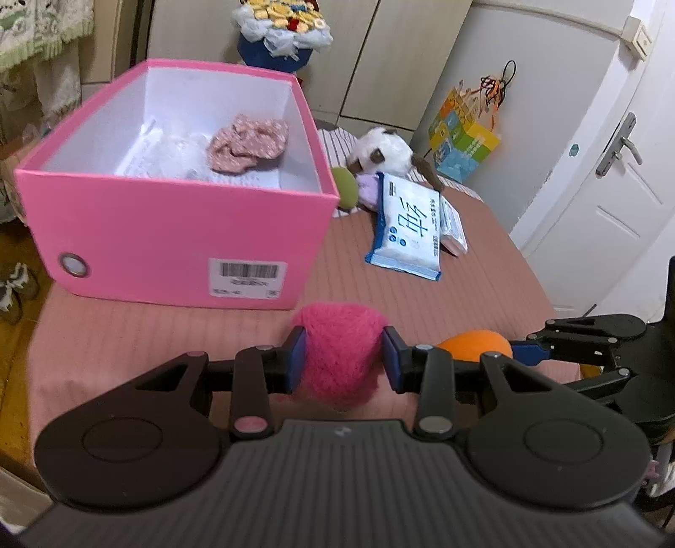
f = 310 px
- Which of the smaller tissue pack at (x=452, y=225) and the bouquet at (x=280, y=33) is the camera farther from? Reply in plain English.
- Ranking the smaller tissue pack at (x=452, y=225) and the bouquet at (x=280, y=33) by depth, the farther comes out as the bouquet.
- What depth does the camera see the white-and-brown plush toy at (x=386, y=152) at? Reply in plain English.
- The white-and-brown plush toy at (x=386, y=152) appears at a camera distance of 366mm.
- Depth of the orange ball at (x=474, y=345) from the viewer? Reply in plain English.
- Seen from the camera, the orange ball at (x=474, y=345) lies at a depth of 178mm.
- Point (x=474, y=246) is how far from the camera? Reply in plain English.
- The scene depth at point (x=474, y=246) is 406mm.
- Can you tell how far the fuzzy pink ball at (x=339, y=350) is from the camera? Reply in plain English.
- The estimated depth of the fuzzy pink ball at (x=339, y=350) from the camera is 141mm.
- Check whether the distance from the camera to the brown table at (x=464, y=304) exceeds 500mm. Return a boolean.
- False
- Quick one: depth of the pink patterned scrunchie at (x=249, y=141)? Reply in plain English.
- The pink patterned scrunchie at (x=249, y=141) lies at roughly 315mm from the camera.
